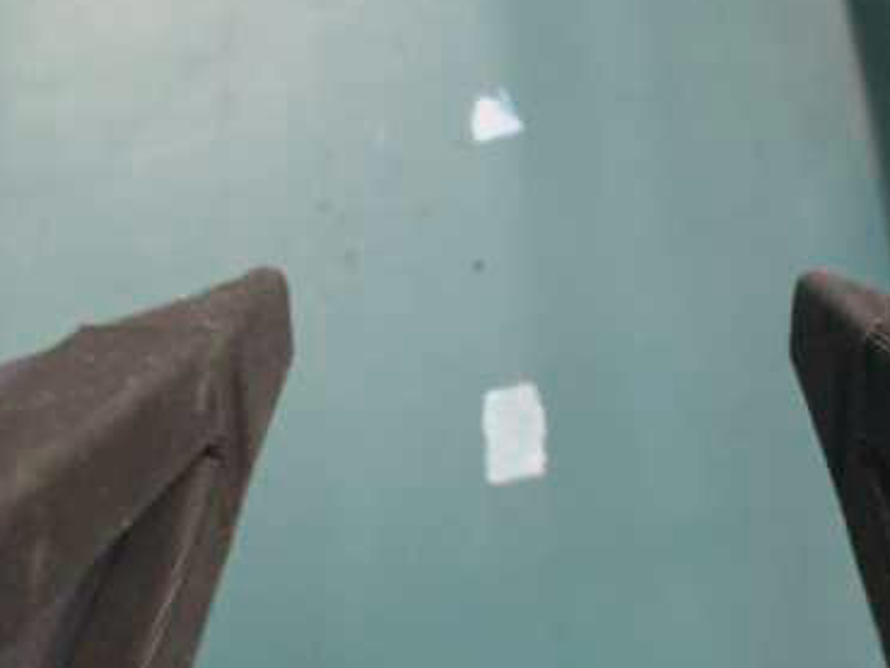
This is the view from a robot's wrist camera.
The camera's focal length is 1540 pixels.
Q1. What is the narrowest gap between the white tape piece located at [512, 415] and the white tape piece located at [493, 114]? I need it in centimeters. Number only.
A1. 5.6

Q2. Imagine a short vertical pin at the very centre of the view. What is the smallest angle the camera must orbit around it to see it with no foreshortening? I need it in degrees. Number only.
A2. 57

